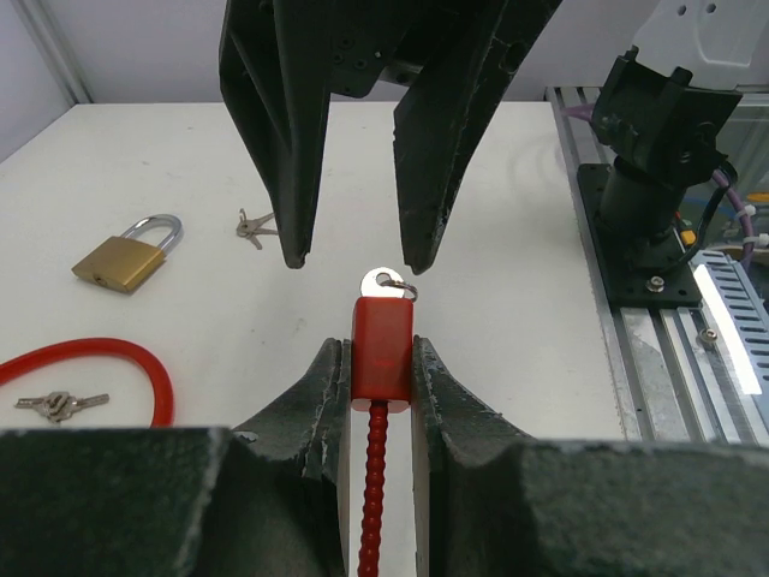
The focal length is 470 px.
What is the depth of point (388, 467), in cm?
29.6
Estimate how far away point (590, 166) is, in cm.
49.7
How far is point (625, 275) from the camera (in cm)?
38.7
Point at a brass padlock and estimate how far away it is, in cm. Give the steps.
Pixel: (124, 261)
Edges: (96, 284), (176, 217)
Size in the image = sqrt((176 - 96)^2 + (284 - 217)^2) = 104 px
Actual size: about 10.1 cm
Distance from the camera = focal length * actual size / size in the image = 470 * 10.1 / 104 = 45.6 cm
